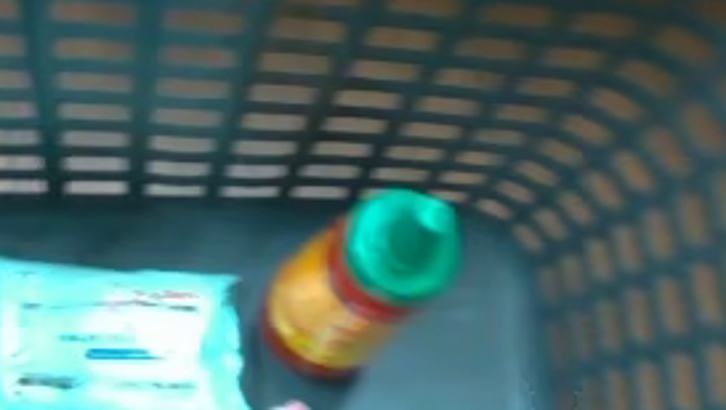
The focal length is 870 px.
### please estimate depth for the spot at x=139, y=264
17.0 inches.

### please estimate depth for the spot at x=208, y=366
15.8 inches.

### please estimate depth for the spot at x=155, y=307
15.7 inches.

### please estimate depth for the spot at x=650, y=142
14.7 inches.

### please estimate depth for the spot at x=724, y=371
13.5 inches.

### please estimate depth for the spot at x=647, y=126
14.6 inches.

